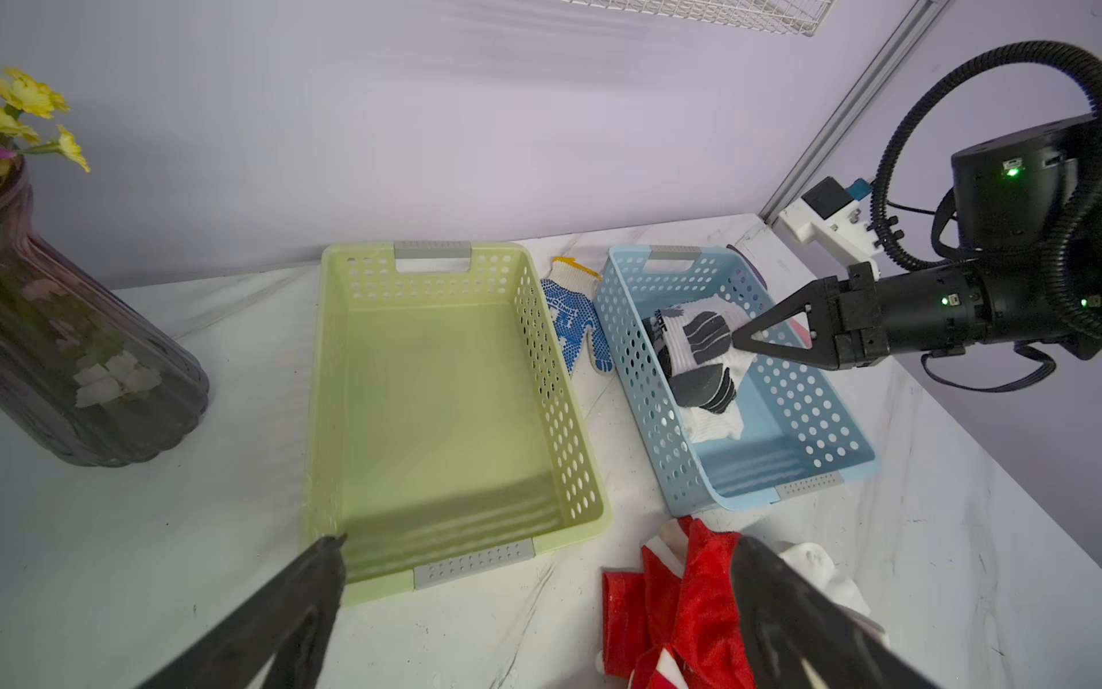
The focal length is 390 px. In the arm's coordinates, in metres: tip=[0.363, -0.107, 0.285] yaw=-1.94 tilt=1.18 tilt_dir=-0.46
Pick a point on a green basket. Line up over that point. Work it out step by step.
Green basket: at (453, 475)
Going straight down, the gripper lands at: (471, 647)
Gap right in the image ≈ -0.030 m
Gap up in the image ≈ 0.120 m
Image right, in the arm's axes = (cos(yaw), sin(yaw)) = (cos(-1.94), sin(-1.94)) = (-0.361, -0.933)
Image up, in the arm's axes = (-sin(yaw), cos(yaw)) = (0.933, -0.361)
Move = gap right × image right + gap up × image up = -0.030 × (-0.361, -0.933) + 0.120 × (0.933, -0.361) = (0.123, -0.015) m
Goal = tip + move = (0.363, -0.107) + (0.123, -0.015) = (0.486, -0.122) m
Length of the move = √(0.123² + (-0.015)²) = 0.124 m
Lined up to begin with (within 0.02 m)? 0.124 ≥ 0.02, so no
